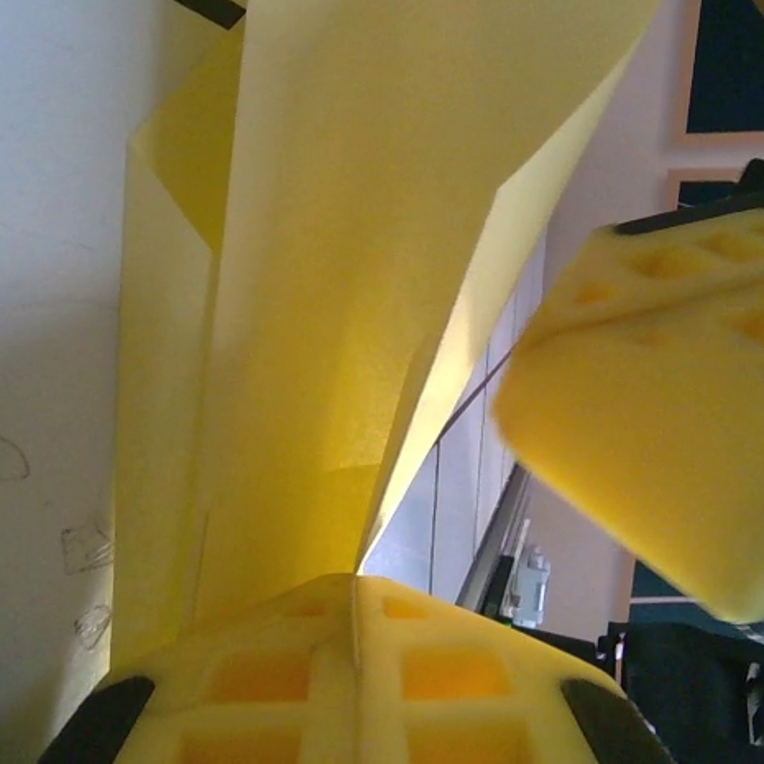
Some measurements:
Question: distance from fingertips to the paper at pixel 340,271? Give it in inches.
Answer: 1.9

